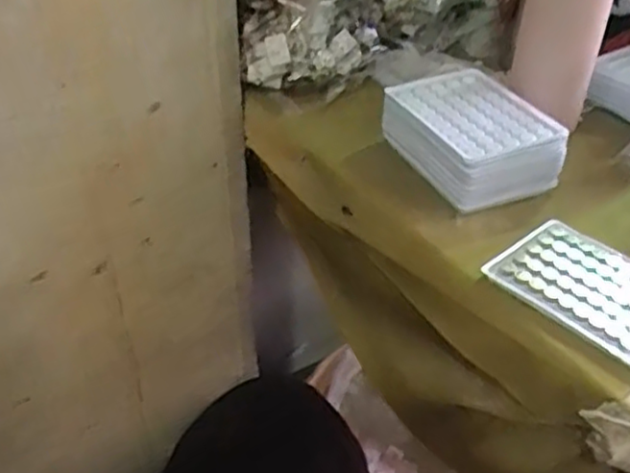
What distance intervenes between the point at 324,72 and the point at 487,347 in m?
0.340

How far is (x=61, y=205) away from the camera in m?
0.635

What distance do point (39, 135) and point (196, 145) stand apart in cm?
14.7

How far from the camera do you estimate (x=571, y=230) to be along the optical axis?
0.533m

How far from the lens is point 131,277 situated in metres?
0.714

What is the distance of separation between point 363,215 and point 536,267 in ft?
0.480

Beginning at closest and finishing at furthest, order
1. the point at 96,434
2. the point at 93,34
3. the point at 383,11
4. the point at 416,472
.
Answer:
the point at 93,34, the point at 383,11, the point at 96,434, the point at 416,472

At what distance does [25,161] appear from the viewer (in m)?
0.596

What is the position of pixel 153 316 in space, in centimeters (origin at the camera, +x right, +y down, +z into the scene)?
(-17.1, 8.5, 75.8)

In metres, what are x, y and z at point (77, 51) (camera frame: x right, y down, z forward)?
(-0.188, -0.146, 0.566)

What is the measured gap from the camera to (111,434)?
2.679 ft

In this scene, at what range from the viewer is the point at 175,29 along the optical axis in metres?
0.621

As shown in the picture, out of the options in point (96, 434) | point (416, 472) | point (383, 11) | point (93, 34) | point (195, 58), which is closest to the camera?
point (93, 34)

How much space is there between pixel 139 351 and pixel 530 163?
46.1cm

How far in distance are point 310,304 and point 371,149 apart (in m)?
0.646

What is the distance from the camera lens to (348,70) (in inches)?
27.76

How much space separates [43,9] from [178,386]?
463mm

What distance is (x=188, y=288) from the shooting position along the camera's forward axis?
2.499 ft

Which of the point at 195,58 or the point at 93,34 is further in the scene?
the point at 195,58

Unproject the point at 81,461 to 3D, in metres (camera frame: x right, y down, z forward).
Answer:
(-0.265, 0.255, 0.812)

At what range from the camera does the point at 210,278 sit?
77.3 cm

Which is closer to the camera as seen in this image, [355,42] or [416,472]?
[355,42]

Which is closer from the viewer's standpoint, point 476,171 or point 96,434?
point 476,171
